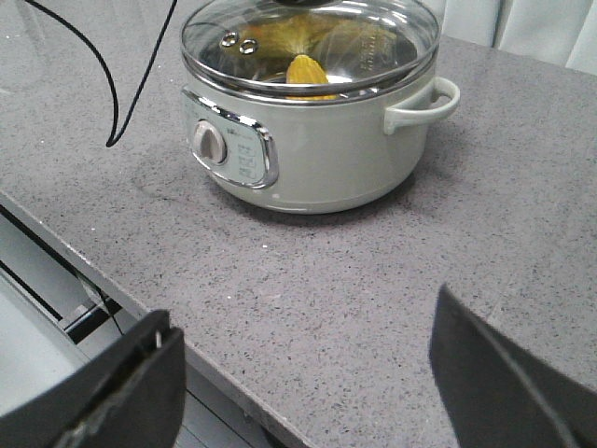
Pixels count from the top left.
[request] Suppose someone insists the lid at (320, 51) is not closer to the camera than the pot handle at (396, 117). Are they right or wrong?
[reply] right
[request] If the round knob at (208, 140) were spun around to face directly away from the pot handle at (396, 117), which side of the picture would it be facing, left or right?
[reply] left
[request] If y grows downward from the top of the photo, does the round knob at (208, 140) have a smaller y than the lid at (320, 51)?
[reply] no
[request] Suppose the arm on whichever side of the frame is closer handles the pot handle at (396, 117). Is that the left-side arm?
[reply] no
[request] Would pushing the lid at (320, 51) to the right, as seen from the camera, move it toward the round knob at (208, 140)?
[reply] no
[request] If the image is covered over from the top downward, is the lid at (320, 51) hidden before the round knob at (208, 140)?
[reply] yes
